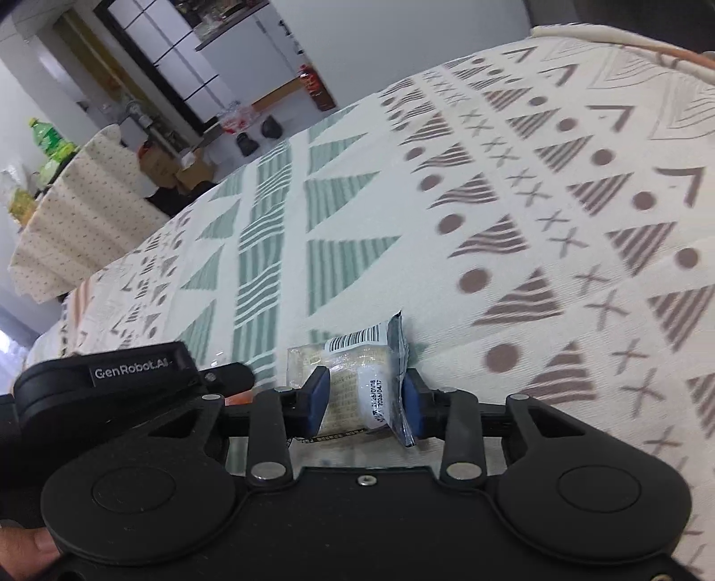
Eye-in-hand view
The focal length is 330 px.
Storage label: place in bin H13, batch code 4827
Give me the difference in range between the spot at pixel [295, 80] and the spot at pixel [507, 386], the first being farther. No need to be exact. Reply in plain English. The gap is 1.94 metres.
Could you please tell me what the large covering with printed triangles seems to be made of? It seems to be made of woven fabric.
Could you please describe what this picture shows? A black gripper is positioned around a small wrapped packet on a cream cloth printed with geometric shapes, with a cluttered room in the background.
What's the camera depth reading for the patterned tablecloth at [536, 215]? No need to be exact. Reply in plain English. I'd estimate 0.18 metres.
What's the camera depth reading for the pale cracker packet at [358, 389]? No need to be exact. Reply in plain English. It's 0.13 metres away.
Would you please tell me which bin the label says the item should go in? The item should go in bin H13.
I want to know how far the spot at pixel [152, 81] is from the camera. No need to be exact. Reply in plain English. 2.13 metres, roughly.
